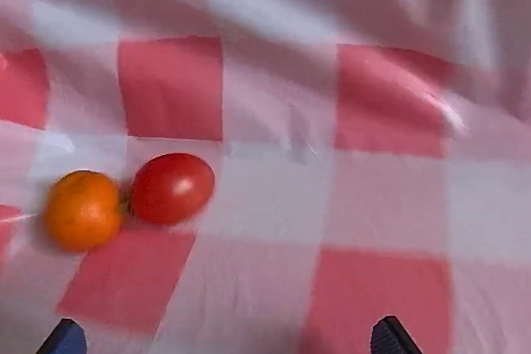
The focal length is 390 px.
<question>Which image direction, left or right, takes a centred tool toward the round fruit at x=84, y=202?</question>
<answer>left</answer>
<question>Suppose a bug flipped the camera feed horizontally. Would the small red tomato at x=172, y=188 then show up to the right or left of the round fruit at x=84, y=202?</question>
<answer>left</answer>
